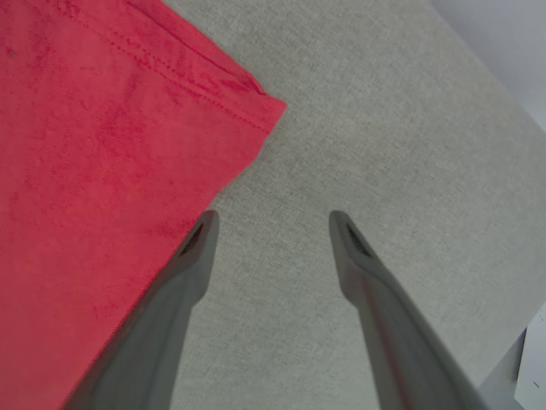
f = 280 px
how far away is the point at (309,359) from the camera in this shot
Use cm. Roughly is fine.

About 21 cm.

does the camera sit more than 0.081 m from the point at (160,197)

yes

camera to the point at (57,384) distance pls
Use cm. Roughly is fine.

Estimated at 16 cm.

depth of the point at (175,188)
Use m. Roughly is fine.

It's 0.14 m away.

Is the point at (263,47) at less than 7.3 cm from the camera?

no

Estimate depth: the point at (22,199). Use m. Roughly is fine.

It's about 0.12 m away.

